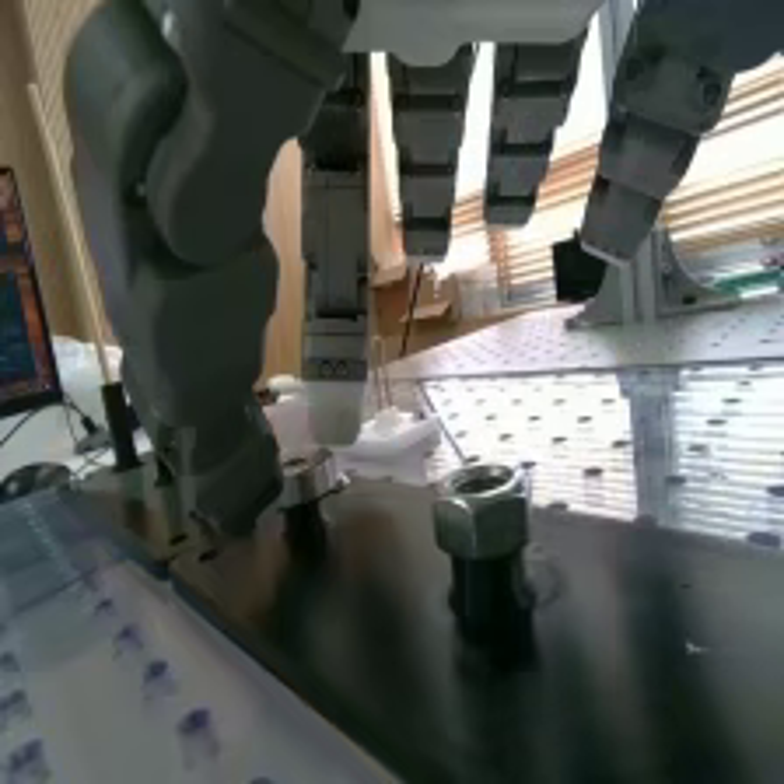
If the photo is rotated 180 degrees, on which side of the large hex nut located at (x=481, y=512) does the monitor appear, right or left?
right
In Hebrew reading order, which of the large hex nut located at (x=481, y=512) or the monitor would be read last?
the monitor
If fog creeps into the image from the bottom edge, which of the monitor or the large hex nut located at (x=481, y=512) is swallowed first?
the large hex nut
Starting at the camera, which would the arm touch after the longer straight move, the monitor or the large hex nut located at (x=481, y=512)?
the monitor
